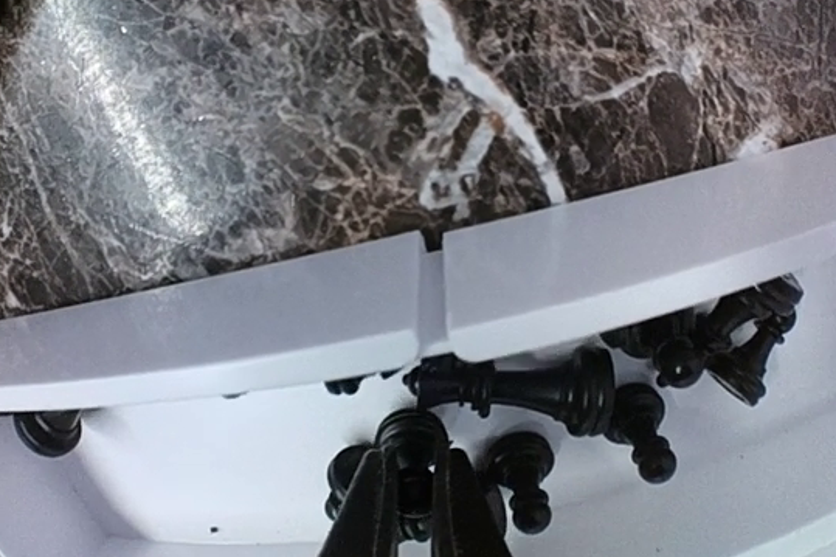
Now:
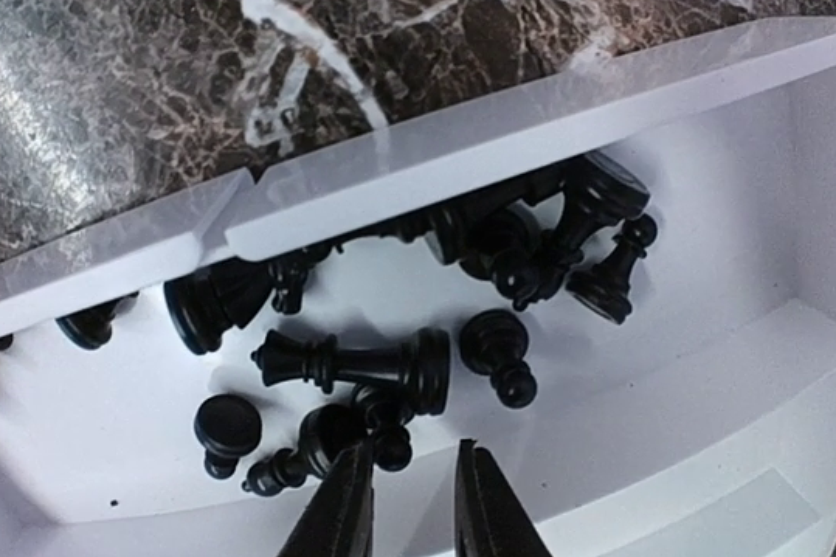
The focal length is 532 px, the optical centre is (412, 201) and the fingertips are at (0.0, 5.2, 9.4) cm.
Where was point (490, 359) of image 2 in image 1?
[632, 432]
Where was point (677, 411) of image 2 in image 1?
[781, 486]
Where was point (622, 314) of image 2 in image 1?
[756, 397]
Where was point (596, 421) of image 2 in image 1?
[709, 490]
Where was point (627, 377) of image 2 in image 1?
[739, 448]
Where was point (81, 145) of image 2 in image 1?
[234, 185]
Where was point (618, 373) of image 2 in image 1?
[731, 443]
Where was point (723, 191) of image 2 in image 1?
out of view
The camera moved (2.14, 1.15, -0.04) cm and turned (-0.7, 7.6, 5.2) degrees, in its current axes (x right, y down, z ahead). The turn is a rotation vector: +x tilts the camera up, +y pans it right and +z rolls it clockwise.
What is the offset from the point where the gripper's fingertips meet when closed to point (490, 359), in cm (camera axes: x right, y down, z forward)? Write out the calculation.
In image 1: (632, 432)
Lens distortion: too large to triangulate
Depth: about 10.9 cm
Right of the camera = (x - centre x) * depth / focal length = (490 - 412) * 10.9 / 532 = 1.6 cm
Down from the camera = (y - centre y) * depth / focal length = (359 - 201) * 10.9 / 532 = 3.2 cm
From the fingertips = (right, down, depth) - fingertips = (1.6, 3.2, 10.9) - (0.0, 5.2, 9.4) = (1.6, -2.0, 1.5) cm
Would closing now pinch that exact spot? no
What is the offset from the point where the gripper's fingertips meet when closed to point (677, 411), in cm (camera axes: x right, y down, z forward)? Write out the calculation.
In image 1: (781, 486)
Lens distortion: too large to triangulate
Depth: about 11.2 cm
Right of the camera: about 6.5 cm
Down from the camera: about 5.1 cm
From the fingertips = (right, down, depth) - fingertips = (6.5, 5.1, 11.2) - (0.0, 5.2, 9.4) = (6.5, -0.1, 1.8) cm
Would closing now pinch that exact spot? no
